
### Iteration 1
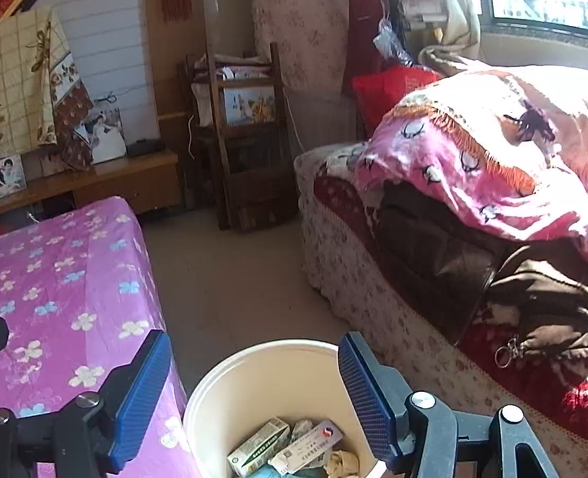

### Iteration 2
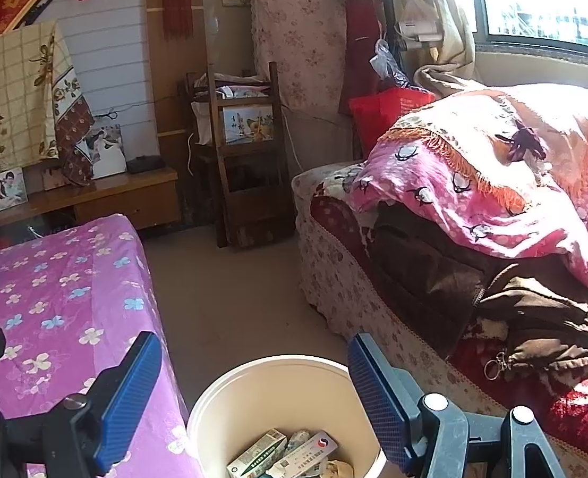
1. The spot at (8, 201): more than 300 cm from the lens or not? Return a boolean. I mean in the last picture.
false
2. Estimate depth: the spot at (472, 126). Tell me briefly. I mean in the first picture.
58.4 cm or so.
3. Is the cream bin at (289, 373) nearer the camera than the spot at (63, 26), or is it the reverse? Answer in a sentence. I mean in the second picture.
That's the cream bin at (289, 373).
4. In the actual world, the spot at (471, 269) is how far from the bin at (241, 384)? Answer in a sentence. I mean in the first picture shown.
It comes to 41.8 cm.
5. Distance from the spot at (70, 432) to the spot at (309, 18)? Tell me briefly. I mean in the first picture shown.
roughly 180.5 cm
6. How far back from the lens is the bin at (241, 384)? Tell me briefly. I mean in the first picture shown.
Roughly 44.6 cm from the viewpoint.
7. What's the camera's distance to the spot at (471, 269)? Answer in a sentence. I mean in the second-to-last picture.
That's 49.8 cm.
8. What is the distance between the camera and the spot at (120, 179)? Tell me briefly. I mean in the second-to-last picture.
139.4 cm.
